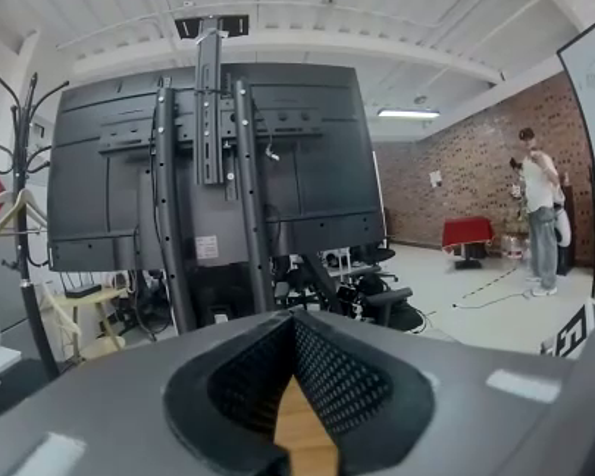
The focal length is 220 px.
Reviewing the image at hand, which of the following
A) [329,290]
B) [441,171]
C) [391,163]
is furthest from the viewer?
[391,163]

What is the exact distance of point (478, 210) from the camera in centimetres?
292.9

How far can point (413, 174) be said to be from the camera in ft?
13.163

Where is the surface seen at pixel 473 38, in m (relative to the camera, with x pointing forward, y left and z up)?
(1.454, -1.964, 2.091)

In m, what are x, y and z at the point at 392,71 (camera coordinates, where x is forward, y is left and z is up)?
(2.110, -1.176, 1.981)

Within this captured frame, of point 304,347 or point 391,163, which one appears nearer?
point 304,347

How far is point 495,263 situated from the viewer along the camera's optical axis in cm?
253.6

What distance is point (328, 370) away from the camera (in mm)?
88

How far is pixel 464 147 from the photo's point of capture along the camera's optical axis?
2906 millimetres

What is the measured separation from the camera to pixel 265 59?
1793mm

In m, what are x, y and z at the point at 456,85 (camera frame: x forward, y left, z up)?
(2.344, -2.321, 2.116)

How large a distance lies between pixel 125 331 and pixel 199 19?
8.842ft

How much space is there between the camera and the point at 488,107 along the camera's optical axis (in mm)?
2339

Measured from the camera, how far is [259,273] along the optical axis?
0.511m

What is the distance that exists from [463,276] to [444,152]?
220.4cm

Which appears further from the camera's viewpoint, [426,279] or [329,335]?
[426,279]

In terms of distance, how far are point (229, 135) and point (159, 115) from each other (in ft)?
0.611

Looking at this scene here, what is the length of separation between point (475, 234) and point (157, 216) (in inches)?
132.92

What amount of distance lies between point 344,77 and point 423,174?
3914mm

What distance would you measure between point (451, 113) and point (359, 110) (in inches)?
142.33

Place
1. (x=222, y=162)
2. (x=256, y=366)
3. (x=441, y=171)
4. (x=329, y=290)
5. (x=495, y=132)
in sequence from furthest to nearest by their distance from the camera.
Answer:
1. (x=441, y=171)
2. (x=495, y=132)
3. (x=329, y=290)
4. (x=222, y=162)
5. (x=256, y=366)

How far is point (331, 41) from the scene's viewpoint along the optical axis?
4.990 ft

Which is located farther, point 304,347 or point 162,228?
point 162,228
